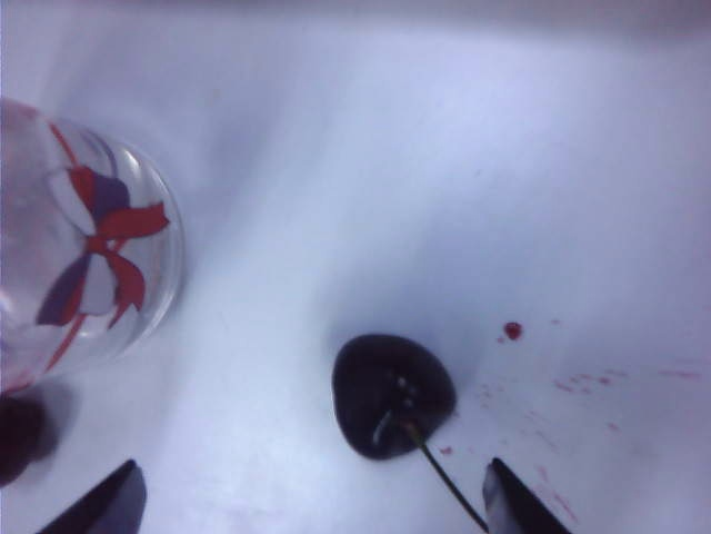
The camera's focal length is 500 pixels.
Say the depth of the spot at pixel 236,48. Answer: That's 15.3 centimeters.
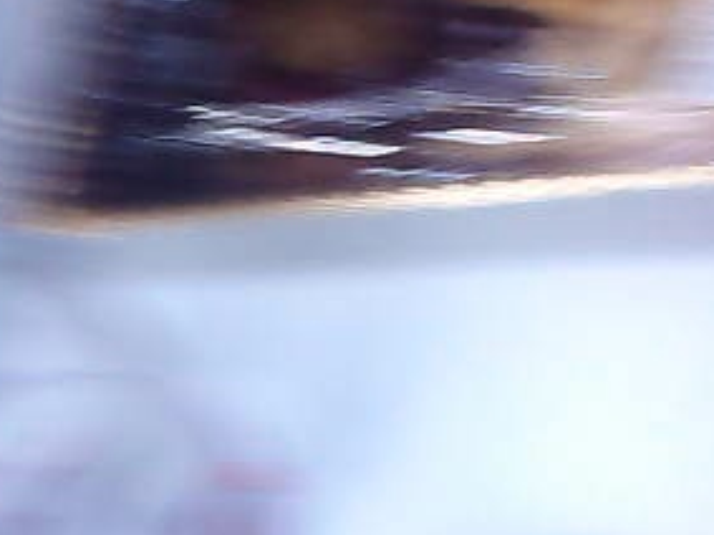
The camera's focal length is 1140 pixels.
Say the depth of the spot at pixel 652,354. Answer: That's 27.9 centimeters.
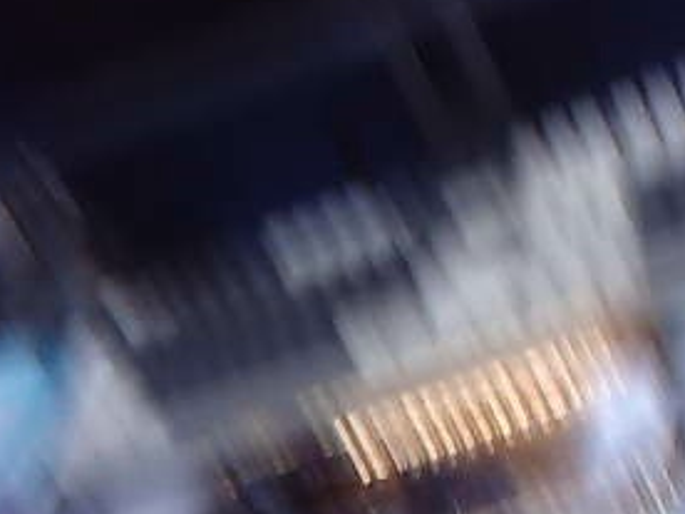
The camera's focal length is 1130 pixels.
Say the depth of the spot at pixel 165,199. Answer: That's 85.9 centimeters.
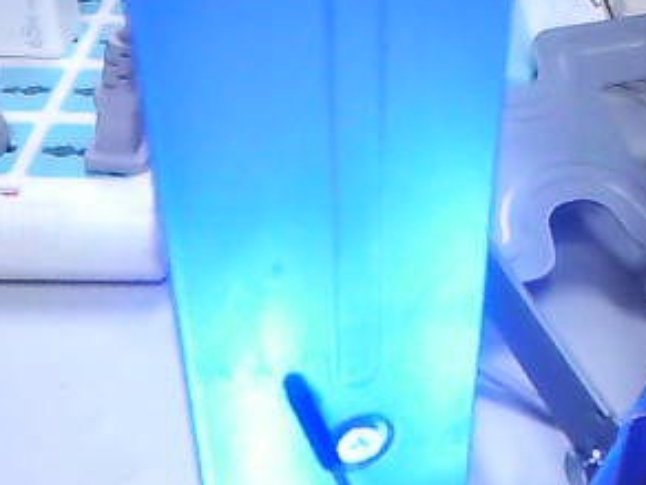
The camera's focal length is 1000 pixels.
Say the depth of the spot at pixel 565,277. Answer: That's 33.1 centimeters.
